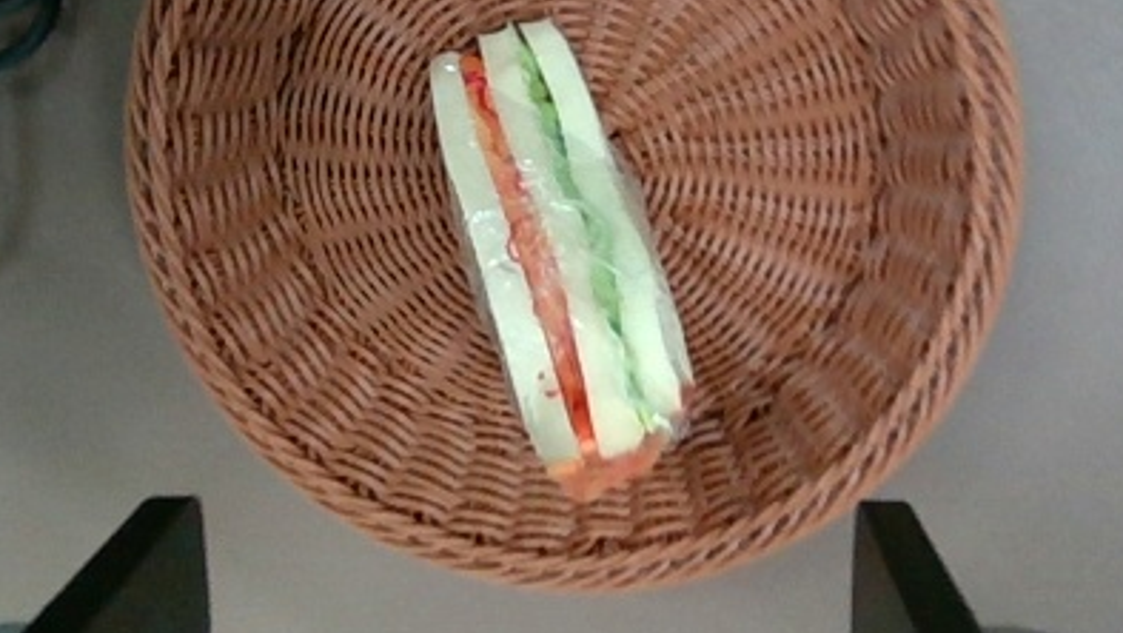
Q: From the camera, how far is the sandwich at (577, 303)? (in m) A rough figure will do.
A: 0.32 meters, roughly.
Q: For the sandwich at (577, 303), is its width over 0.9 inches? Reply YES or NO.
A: YES
